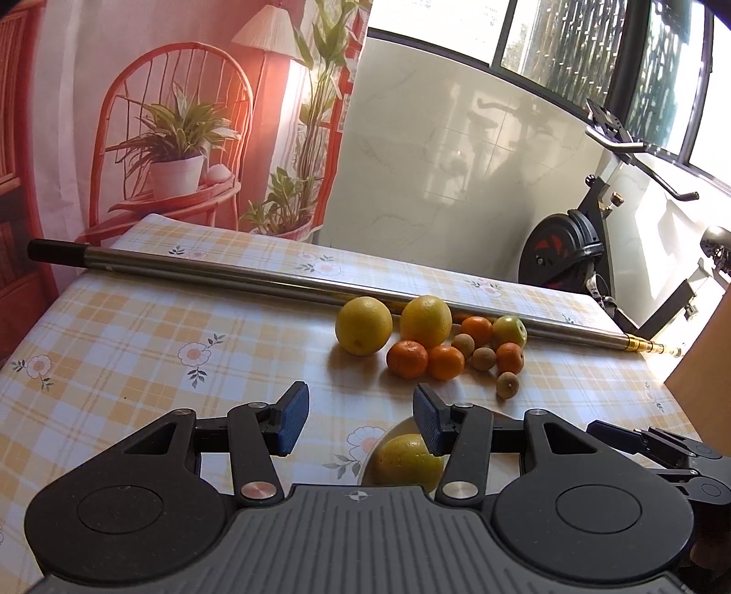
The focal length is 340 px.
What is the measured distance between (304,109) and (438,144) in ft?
2.180

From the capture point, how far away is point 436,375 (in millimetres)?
326

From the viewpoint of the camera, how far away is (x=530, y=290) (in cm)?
58.4

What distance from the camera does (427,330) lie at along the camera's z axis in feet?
1.121

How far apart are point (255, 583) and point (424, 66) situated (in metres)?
1.491

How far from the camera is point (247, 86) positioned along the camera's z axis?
63.7 cm

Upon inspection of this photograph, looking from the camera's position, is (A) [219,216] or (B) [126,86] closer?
(B) [126,86]

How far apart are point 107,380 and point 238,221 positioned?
710 mm

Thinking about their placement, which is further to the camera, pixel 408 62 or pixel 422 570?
pixel 408 62

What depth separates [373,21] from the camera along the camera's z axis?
1.080 metres

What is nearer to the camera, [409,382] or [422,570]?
[422,570]

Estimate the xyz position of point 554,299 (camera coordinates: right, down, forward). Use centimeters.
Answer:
(37.4, -1.8, 57.6)

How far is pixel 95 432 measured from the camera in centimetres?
19.2

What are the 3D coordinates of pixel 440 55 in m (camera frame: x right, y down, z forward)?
(0.333, -1.030, 1.077)

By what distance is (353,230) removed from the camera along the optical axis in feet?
4.900

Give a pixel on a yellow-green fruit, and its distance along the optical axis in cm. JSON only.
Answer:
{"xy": [408, 459], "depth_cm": 19.5}

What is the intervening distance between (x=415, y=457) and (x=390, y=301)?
0.224 m

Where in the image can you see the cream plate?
[383, 440]

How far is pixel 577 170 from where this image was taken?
1332mm
